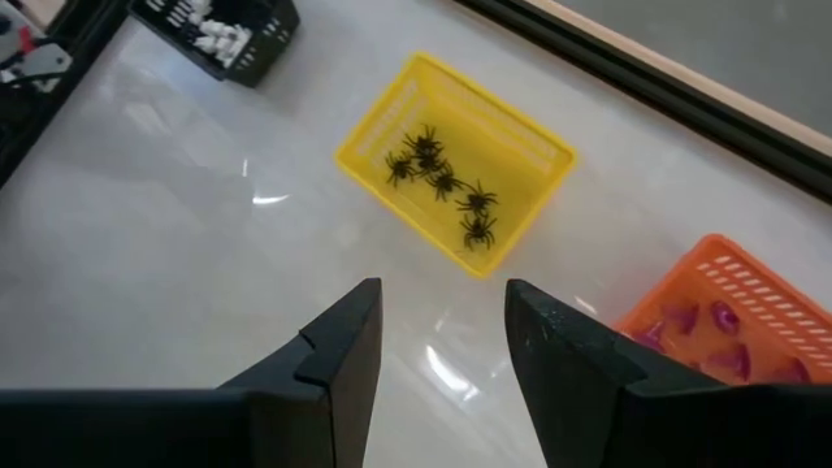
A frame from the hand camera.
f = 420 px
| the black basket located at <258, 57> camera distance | 42.0 cm |
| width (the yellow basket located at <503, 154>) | 16.1 cm |
